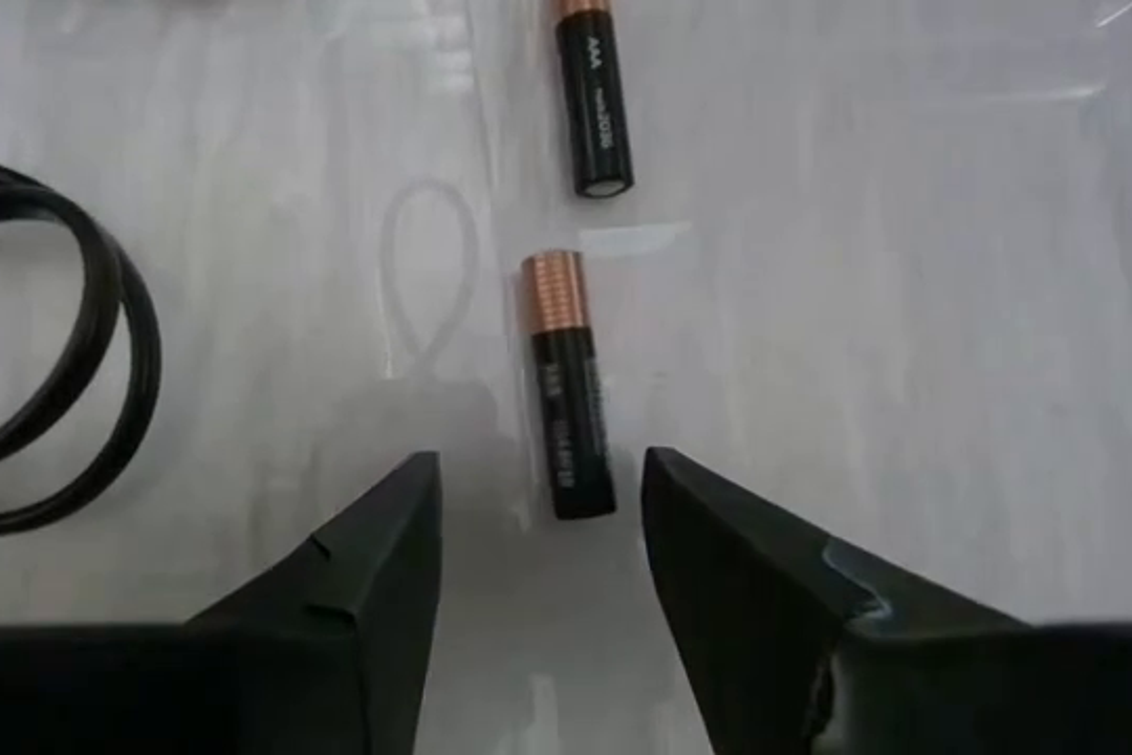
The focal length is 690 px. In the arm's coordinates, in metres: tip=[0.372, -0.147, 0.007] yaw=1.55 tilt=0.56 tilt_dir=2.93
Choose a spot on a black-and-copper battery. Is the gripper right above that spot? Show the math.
Black-and-copper battery: at (554, 282)
Going straight down, the gripper lands at: (529, 496)
Error right in the picture ≈ 0.004 m
Error up in the picture ≈ 0.036 m
Picture right, in the arm's axes = (cos(yaw), sin(yaw)) = (cos(1.55), sin(1.55)) = (0.021, 1.000)
Picture up, in the arm's axes = (-sin(yaw), cos(yaw)) = (-1.000, 0.021)
Move = error right × picture right + error up × picture up = 0.004 × (0.021, 1.000) + 0.036 × (-1.000, 0.021) = (-0.036, 0.005) m
New position = tip + move = (0.372, -0.147) + (-0.036, 0.005) = (0.336, -0.142) m
Distance to move = √((-0.036)² + 0.005²) = 0.036 m
Lined up (within 0.02 m)? 0.036 ≥ 0.02, so no
